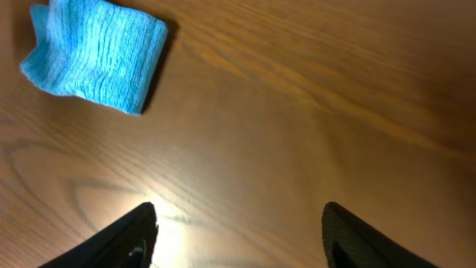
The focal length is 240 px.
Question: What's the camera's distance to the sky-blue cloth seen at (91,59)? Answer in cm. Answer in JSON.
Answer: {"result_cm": 29.2}

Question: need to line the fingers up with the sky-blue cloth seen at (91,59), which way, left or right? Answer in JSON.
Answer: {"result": "left"}

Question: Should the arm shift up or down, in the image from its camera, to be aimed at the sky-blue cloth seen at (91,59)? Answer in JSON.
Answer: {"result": "up"}

